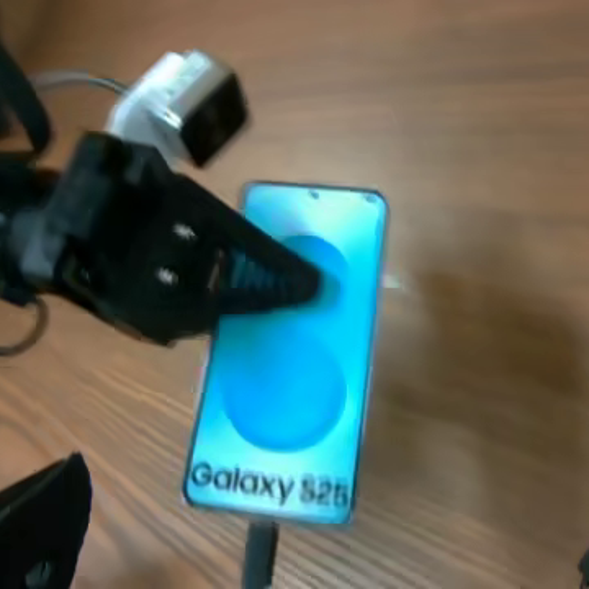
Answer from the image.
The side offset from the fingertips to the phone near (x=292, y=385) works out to one inch left.
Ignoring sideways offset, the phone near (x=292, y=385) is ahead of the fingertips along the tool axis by four inches.
